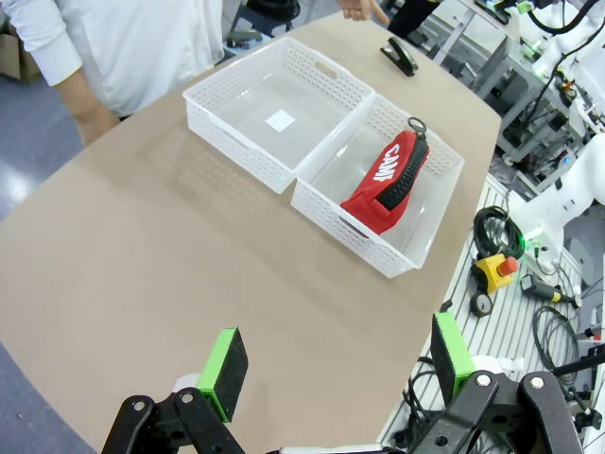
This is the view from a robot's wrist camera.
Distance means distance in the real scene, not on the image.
the point at (489, 42) ↔ the point at (404, 126) distance: 308 centimetres.
the point at (30, 233) ↔ the point at (41, 94) distance: 181 centimetres.
the point at (20, 234) ↔ the point at (156, 240) distance: 21 centimetres.
